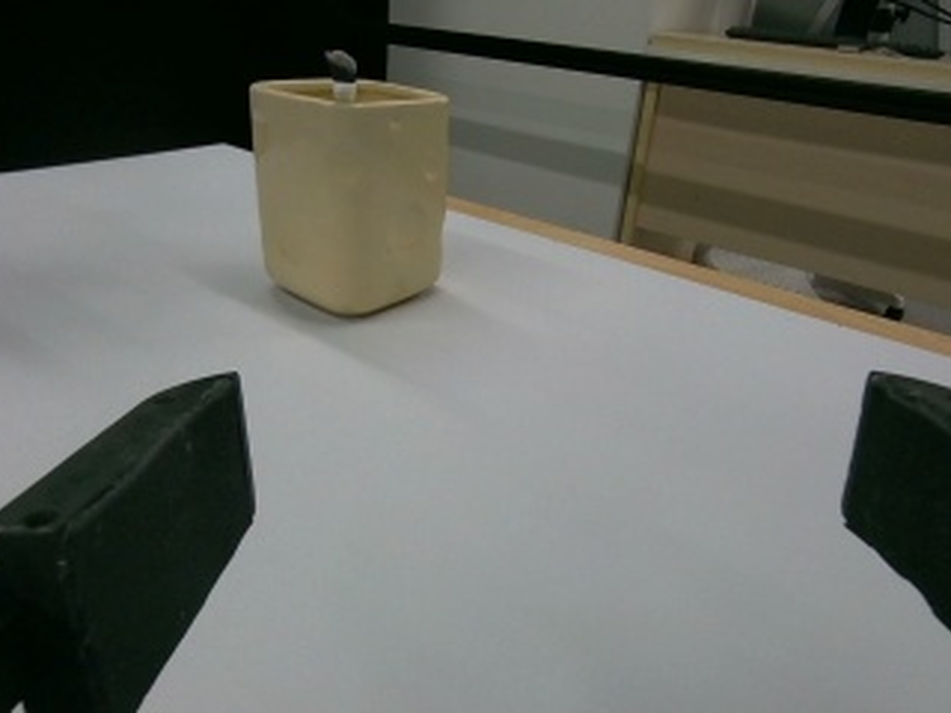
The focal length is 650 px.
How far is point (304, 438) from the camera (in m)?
0.25
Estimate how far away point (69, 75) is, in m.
0.87
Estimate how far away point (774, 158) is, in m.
1.34
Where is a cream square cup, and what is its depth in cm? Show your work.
Position in the image: (352, 155)
Opposite edges: (349, 102), (349, 313)
Size in pixels = 313 − 102 = 211 px
Physical size ≈ 10.4 cm
Distance = focal length × physical size / size in pixels = 650 × 10.4 / 211 = 32.0 cm
